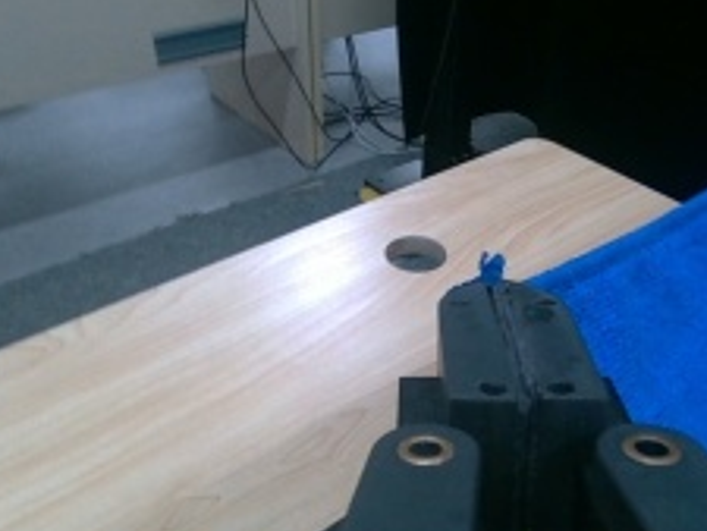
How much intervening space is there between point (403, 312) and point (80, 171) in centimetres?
153.7

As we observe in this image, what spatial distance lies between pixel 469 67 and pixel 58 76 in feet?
2.996

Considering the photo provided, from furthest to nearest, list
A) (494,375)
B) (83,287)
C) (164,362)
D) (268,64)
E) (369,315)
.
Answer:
(268,64)
(83,287)
(369,315)
(164,362)
(494,375)

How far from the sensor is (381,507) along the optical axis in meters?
0.063

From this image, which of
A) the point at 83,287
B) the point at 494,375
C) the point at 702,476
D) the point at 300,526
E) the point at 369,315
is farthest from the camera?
the point at 83,287

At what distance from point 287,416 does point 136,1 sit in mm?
1297

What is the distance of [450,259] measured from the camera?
1.768 feet

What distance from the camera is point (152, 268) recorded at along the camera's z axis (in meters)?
1.493

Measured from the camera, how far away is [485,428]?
0.262 ft

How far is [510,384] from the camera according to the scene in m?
0.082

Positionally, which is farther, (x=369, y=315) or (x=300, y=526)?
(x=369, y=315)

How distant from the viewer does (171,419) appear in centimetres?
41.1

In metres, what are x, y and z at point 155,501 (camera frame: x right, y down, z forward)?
(-0.104, 0.125, 0.365)

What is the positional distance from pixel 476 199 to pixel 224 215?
1.131m

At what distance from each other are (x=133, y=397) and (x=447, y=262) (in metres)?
0.250

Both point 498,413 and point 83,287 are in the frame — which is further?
point 83,287

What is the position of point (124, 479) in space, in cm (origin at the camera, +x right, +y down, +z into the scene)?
(-12.3, 11.6, 37.6)

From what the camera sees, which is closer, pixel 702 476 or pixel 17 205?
pixel 702 476

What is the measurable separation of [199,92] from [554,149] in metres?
1.741

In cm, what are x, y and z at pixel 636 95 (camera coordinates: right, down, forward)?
(58.6, -35.2, 137.2)

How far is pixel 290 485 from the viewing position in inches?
14.59

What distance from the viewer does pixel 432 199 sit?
2.007ft

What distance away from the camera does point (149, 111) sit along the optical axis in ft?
6.914
